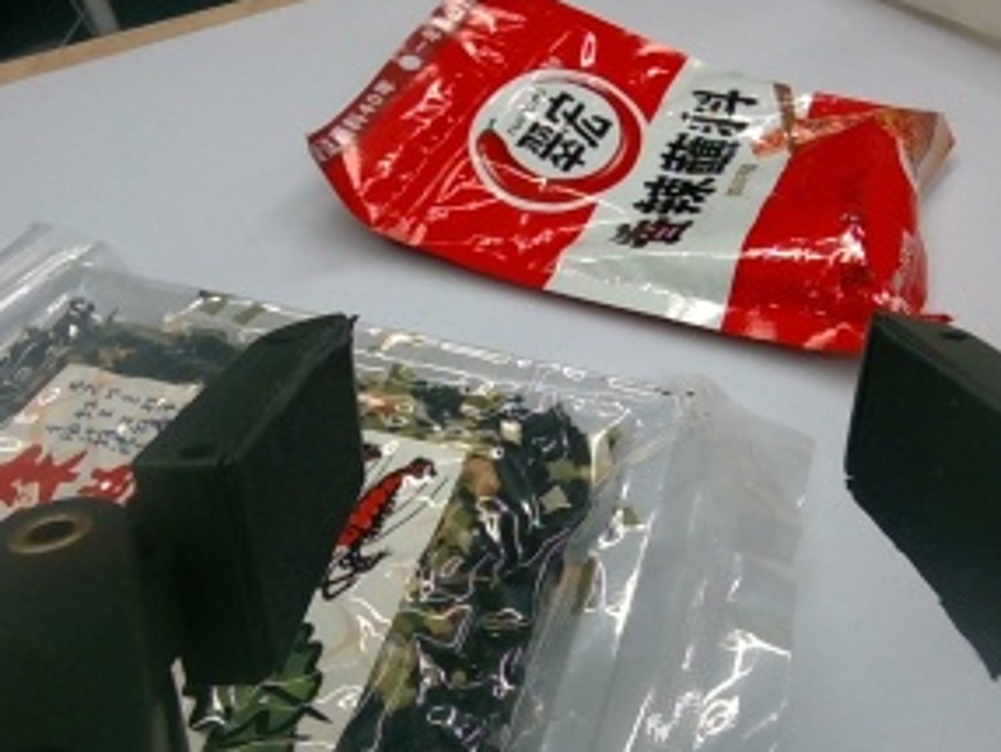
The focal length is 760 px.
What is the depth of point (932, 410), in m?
0.090
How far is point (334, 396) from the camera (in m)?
0.097
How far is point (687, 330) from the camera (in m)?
0.240
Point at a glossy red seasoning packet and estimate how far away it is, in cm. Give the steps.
Location: (624, 176)
Endpoints: (372, 82), (924, 263)
Size in pixels = √((924 − 372)² + (263 − 82)²) = 581 px
Real size ≈ 20.7 cm
Distance from the camera = focal length × real size ÷ size in pixels = 760 × 20.7 ÷ 581 = 27.1 cm
